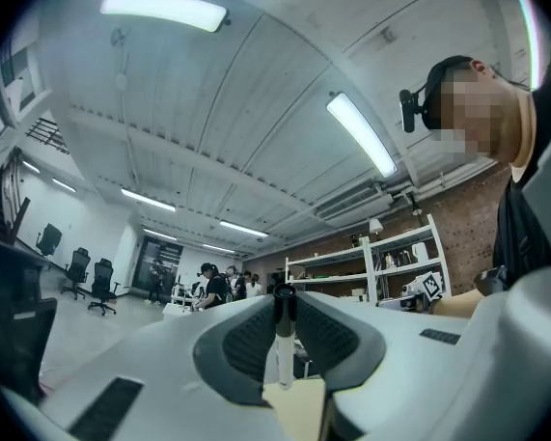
The spot at pixel (345,245) vs the spot at pixel (210,133): is the first one farther from the camera?
=> yes
Do you think the spot at pixel (361,292) or the spot at pixel (337,152) is closer to the camera?
=> spot at pixel (337,152)
Compared to the spot at pixel (351,258), how much farther from the lens is the spot at pixel (176,257)? (in m) Just the number.
=> 2.56
Estimate the distance between the camera and the spot at pixel (181,290). (in m) Just the number.
=> 3.16
